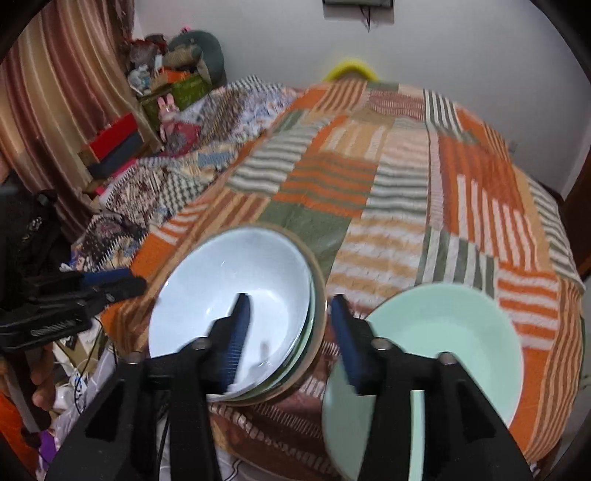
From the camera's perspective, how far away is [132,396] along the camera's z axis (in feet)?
0.155

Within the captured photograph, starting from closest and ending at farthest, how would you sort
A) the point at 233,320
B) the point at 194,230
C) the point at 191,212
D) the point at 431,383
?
the point at 431,383
the point at 233,320
the point at 194,230
the point at 191,212

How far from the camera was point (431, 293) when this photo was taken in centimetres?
16.1

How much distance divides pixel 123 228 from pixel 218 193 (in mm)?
446

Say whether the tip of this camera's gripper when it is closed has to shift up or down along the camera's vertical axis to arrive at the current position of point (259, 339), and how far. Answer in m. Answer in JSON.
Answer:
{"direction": "down", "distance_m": 0.042}

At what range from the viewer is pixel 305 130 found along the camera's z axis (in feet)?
1.258

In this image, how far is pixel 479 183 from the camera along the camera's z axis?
0.231 metres

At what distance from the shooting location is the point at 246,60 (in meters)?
1.182

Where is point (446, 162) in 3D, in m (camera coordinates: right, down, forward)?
(0.237, -0.126, 0.268)

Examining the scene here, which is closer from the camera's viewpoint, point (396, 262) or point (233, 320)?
point (233, 320)

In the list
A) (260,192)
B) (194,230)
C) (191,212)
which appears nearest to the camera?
(194,230)

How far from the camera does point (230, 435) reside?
0.134m

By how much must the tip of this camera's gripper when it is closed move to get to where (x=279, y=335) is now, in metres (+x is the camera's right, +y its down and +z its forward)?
(-0.009, 0.036, 0.047)

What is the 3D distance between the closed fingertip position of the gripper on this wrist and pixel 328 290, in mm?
88

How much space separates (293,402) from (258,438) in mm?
44

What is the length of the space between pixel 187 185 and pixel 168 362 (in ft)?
1.909

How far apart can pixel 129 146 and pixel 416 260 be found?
1.100 metres

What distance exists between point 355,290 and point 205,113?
896 mm

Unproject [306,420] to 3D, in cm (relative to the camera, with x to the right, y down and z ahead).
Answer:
(1.4, 13.9, 14.3)

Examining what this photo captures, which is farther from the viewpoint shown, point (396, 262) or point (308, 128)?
point (308, 128)

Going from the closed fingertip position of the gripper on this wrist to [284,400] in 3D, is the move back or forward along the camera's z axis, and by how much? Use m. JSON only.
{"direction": "forward", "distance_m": 0.025}

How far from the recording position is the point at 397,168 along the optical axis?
0.941 ft

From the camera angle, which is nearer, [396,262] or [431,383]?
[431,383]

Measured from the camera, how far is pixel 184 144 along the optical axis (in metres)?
0.764

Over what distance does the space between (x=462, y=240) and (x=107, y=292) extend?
329 millimetres

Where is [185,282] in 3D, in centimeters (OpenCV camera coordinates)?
(-9.6, 3.4, 19.7)

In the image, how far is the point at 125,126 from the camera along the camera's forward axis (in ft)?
2.317
